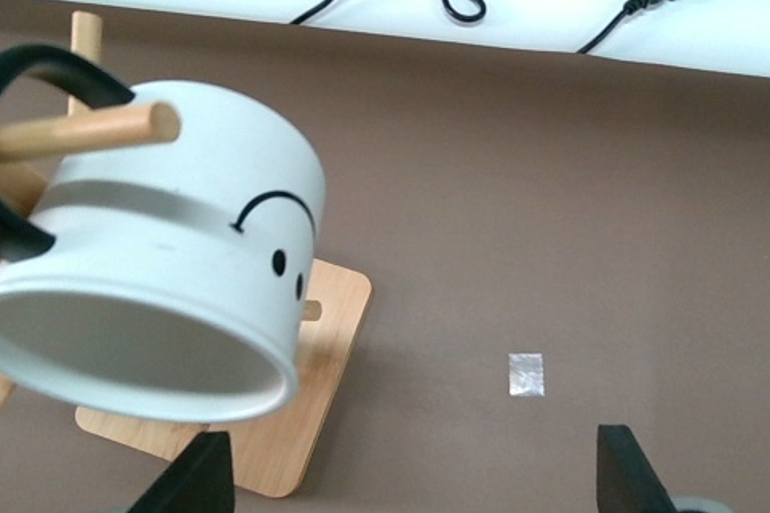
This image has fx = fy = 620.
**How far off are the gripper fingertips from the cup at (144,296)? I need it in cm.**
Around 8.1 centimeters

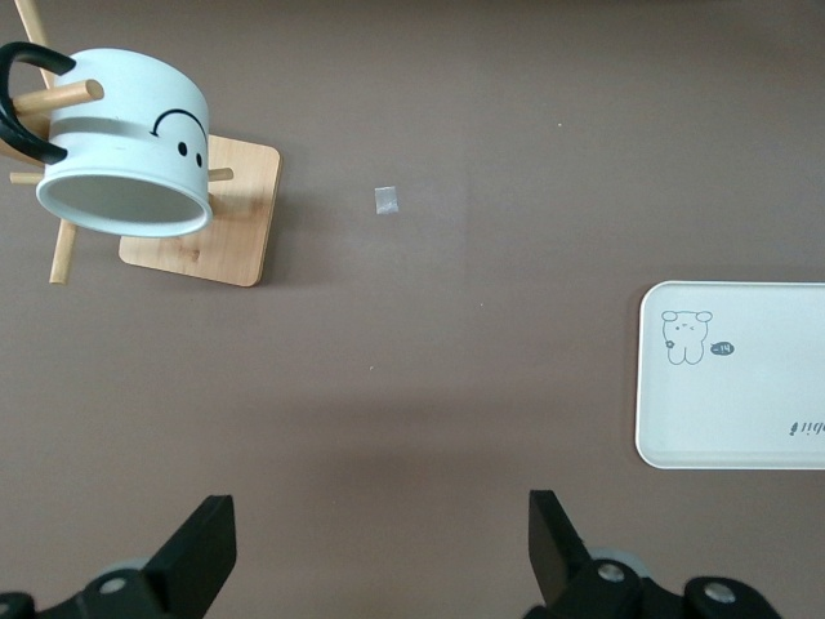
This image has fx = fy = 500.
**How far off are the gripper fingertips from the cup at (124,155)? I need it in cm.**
Around 24.6 centimeters

